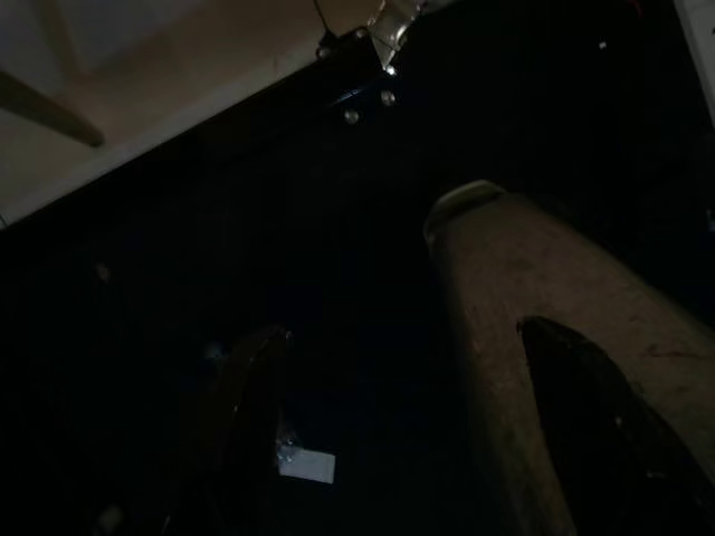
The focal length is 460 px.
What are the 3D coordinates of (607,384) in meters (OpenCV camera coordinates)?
(0.042, 0.020, 0.078)

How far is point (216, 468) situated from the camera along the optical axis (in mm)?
68

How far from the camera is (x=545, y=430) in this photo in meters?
0.101

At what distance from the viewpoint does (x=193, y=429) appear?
7.4 cm

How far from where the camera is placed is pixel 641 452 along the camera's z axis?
0.067 metres

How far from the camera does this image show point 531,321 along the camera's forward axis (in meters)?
0.106

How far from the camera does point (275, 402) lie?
0.098 meters

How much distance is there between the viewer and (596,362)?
8.3 centimetres

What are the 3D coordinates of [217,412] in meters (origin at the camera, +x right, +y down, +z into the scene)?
(-0.024, 0.025, 0.077)

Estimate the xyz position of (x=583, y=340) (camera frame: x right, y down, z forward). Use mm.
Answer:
(44, 15, 91)

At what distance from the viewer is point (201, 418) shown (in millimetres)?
75

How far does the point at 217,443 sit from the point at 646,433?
67 mm

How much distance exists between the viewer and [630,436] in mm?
70
